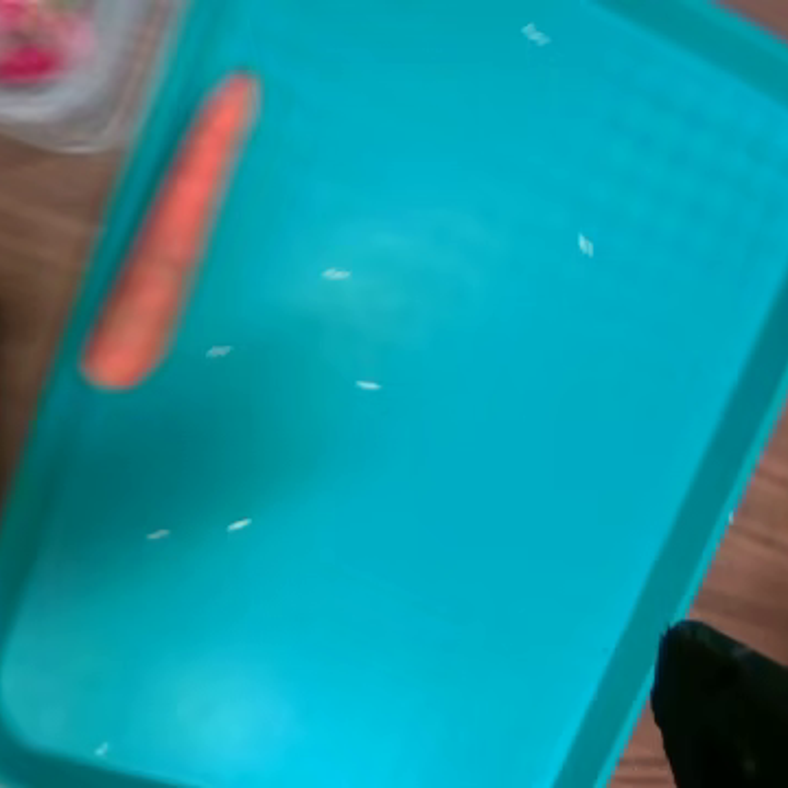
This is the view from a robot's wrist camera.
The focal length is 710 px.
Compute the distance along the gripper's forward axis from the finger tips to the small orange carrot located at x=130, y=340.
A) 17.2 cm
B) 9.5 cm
A
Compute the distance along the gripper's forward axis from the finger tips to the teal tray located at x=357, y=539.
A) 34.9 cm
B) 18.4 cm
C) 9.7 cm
B
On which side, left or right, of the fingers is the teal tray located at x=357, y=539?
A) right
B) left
A
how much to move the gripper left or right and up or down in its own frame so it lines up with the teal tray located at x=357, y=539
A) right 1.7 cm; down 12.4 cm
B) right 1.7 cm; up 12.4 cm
A
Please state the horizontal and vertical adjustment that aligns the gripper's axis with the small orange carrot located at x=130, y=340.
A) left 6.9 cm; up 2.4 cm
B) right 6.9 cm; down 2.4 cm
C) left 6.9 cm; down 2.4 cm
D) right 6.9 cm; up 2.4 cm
C
